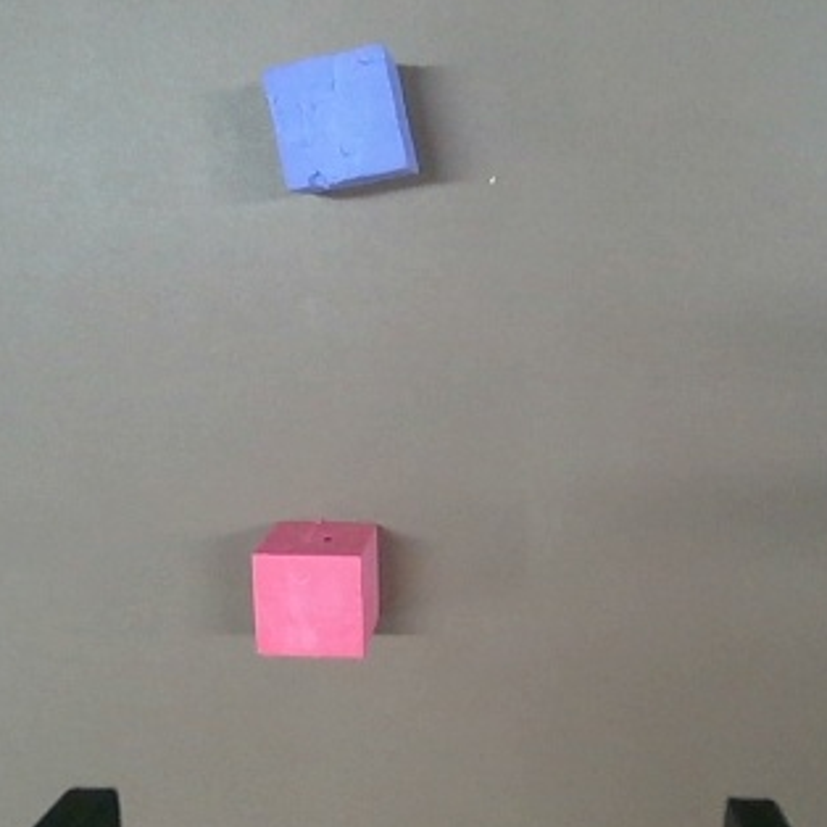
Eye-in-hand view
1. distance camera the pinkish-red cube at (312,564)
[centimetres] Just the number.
55.0
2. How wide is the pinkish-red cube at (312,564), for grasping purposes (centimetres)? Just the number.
6.7
